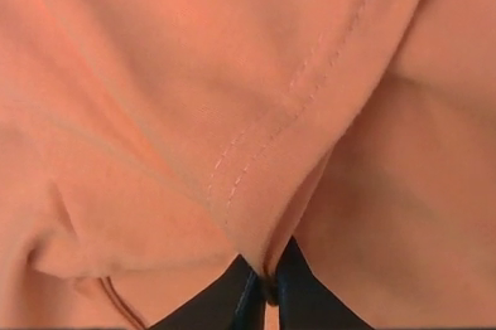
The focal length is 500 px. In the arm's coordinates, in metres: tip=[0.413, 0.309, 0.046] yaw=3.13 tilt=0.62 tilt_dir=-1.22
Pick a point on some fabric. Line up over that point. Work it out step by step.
Fabric: pixel (152, 81)
Spot straight below the gripper: (280, 235)
Offset right in the image ≈ -0.037 m
Offset up in the image ≈ 0.049 m
Image right, in the arm's axes = (cos(yaw), sin(yaw)) = (cos(3.13), sin(3.13)) = (-1.000, 0.012)
Image up, in the arm's axes = (-sin(yaw), cos(yaw)) = (-0.012, -1.000)
Move = offset right × image right + offset up × image up = -0.037 × (-1.000, 0.012) + 0.049 × (-0.012, -1.000) = (0.036, -0.049) m
Target = tip + move = (0.413, 0.309) + (0.036, -0.049) = (0.449, 0.260) m
Length of the move = √(0.036² + (-0.049)²) = 0.061 m
Already lined up (within 0.02 m)? 0.061 ≥ 0.02, so no
